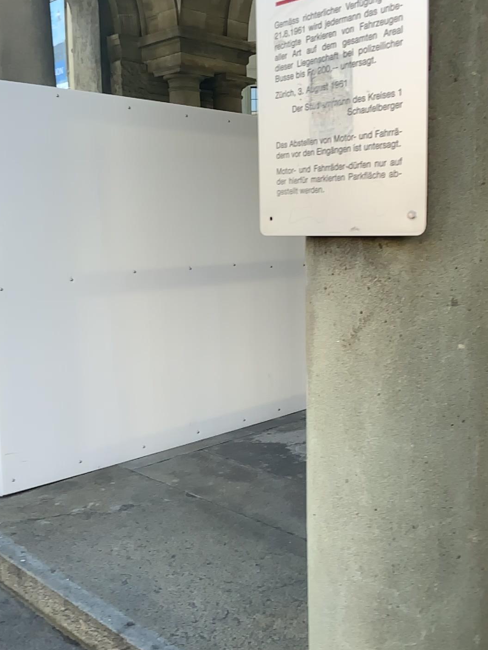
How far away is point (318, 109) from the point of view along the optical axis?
140cm

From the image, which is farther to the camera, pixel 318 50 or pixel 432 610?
pixel 432 610

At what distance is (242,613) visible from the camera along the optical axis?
267 cm

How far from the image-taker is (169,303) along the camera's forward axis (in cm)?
453

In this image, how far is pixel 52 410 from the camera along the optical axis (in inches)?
159

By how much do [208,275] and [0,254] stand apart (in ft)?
4.53

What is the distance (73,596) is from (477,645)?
72.4 inches

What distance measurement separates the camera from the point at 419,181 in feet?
4.26

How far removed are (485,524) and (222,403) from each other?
348 centimetres

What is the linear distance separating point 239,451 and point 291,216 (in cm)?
320

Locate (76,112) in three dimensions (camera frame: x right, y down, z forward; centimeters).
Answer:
(-90, -114, 395)

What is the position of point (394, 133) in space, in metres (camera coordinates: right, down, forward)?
(0.27, -0.34, 1.29)

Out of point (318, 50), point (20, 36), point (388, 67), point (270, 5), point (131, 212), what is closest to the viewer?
point (388, 67)

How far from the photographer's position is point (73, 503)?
12.1 ft

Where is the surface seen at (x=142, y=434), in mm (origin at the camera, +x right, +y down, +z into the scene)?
(-608, 654, 4446)

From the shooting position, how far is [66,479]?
408cm

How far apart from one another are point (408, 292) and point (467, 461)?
362 millimetres

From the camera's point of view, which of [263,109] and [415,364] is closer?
[415,364]

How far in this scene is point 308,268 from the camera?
4.85 feet

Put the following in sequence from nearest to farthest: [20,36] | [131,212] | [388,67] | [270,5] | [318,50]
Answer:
[388,67] → [318,50] → [270,5] → [20,36] → [131,212]

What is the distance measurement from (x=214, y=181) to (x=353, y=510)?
3489mm

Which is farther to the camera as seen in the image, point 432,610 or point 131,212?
point 131,212

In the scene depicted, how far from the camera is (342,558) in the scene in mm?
1528
